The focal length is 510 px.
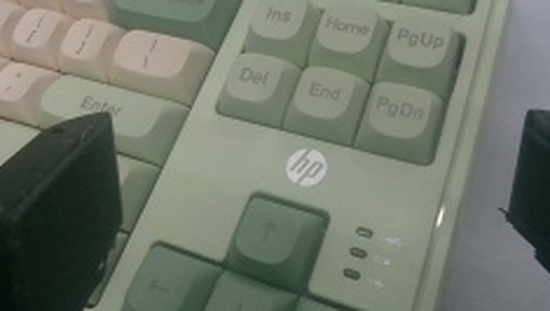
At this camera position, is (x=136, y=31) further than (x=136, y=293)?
Yes

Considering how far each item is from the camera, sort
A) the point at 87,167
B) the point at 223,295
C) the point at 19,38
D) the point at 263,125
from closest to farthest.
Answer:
the point at 87,167
the point at 223,295
the point at 263,125
the point at 19,38

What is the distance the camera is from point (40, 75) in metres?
0.15

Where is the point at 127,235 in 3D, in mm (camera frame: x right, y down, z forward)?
(-37, 20, 127)

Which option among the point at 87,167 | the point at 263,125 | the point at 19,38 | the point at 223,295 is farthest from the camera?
the point at 19,38

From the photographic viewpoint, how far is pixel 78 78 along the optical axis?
0.484 feet

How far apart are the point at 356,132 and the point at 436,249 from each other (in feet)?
0.11

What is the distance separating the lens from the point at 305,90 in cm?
12.7

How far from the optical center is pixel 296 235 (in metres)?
0.11

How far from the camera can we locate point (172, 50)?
140 millimetres

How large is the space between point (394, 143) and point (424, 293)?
34mm

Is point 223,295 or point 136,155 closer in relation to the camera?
point 223,295

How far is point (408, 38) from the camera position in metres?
0.12

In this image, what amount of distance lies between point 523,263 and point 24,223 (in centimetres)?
11.8

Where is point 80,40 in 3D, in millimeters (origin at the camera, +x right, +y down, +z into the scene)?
(-57, -34, 149)

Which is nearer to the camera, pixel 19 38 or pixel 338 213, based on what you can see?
pixel 338 213

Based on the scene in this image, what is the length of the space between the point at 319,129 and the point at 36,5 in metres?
0.10

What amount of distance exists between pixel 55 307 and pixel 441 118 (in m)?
0.09

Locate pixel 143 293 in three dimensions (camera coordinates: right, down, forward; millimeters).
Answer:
(-29, 31, 114)

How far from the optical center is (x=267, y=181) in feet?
0.41

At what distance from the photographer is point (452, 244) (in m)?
0.11

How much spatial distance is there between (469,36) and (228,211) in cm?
7.7

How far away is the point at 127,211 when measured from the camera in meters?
0.13
